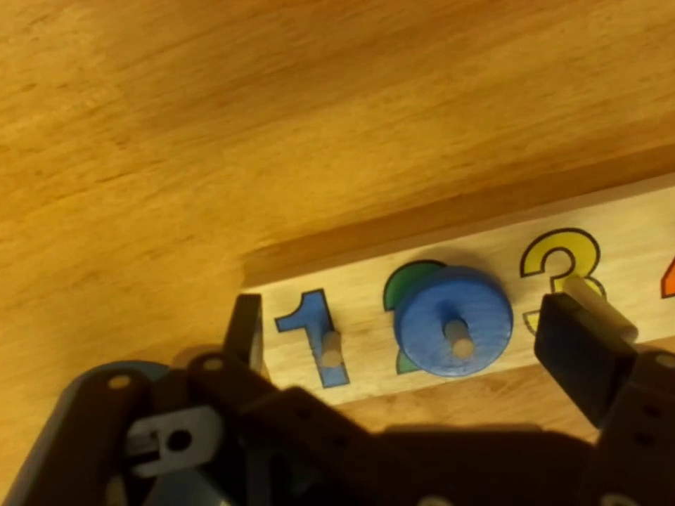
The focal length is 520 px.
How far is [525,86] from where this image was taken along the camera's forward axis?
0.529 feet

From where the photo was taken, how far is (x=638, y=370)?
118 mm

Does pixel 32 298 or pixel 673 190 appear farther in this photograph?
pixel 32 298

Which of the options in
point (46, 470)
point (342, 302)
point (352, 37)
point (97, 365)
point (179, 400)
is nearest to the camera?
point (46, 470)

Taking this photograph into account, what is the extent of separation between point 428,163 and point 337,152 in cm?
3.0

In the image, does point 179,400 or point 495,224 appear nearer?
point 179,400

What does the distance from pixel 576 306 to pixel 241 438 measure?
0.104 metres

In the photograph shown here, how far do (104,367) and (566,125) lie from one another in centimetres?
18.5

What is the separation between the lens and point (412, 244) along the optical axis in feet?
0.559

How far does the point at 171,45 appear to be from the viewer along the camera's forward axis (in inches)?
6.09

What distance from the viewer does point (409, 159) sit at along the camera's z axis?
0.554ft

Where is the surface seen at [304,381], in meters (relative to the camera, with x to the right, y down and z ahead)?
(-0.012, 0.047, 0.188)

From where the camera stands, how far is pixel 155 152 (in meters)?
0.167

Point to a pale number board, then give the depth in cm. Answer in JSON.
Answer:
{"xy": [363, 331], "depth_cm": 18.0}

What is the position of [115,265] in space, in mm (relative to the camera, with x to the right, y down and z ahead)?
(-79, 4, 181)

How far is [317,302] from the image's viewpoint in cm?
17.6

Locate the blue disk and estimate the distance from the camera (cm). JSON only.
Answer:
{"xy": [482, 308], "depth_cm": 16.7}

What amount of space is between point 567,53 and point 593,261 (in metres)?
0.065

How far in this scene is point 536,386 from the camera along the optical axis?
0.203 meters
